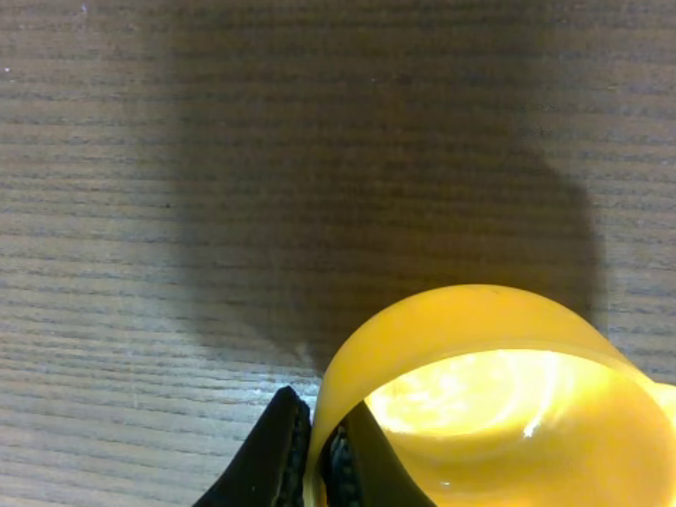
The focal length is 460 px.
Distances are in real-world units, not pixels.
distance from point (387, 204) to point (188, 183) is roughly 4.3 cm
Measured from the camera, point (335, 66) is 8.8 cm away.
From the viewpoint of this photo, point (387, 204) is 9.6 cm away.
Relative to the camera, point (37, 142) sits at a depth of 9.6 cm.
From where the picture was taken, point (269, 330) is about 10.7 cm away.
A string stretched from point (335, 66) to point (269, 330) would measure 5.9 cm.
